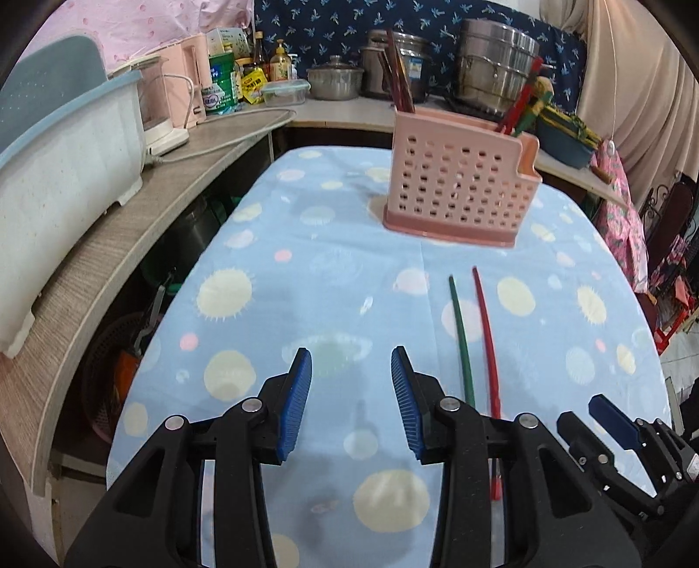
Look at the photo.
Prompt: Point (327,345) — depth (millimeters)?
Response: 223 mm.

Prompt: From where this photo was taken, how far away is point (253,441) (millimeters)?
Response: 64 mm.

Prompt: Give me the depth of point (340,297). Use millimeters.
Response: 256 mm.

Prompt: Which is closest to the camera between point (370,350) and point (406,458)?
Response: Point (406,458).

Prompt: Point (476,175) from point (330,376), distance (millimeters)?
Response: 249 mm.

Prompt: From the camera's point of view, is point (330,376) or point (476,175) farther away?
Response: Point (476,175).

